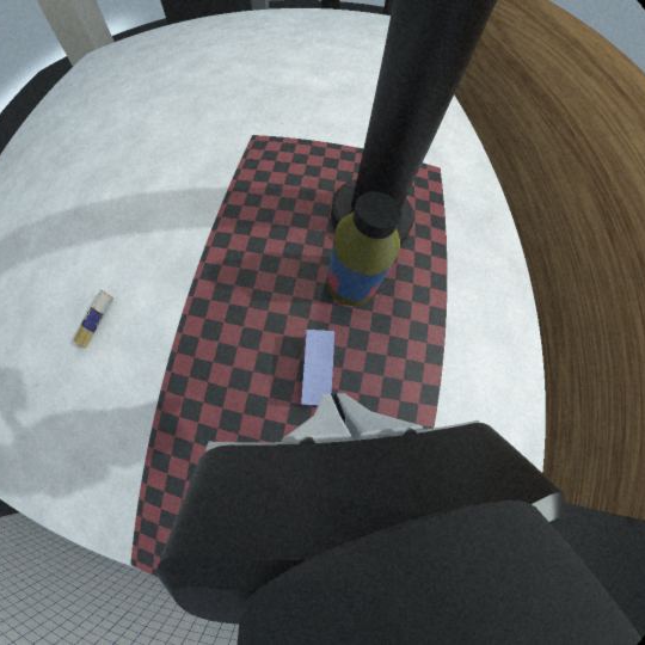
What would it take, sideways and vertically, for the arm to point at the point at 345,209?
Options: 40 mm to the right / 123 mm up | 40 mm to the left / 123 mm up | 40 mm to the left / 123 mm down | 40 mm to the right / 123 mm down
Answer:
40 mm to the right / 123 mm up
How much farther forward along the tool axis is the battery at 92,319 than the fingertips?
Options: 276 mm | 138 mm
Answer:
138 mm
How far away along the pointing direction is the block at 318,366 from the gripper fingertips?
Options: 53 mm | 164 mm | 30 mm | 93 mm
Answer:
93 mm
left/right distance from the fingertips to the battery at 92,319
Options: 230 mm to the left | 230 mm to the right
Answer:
230 mm to the left
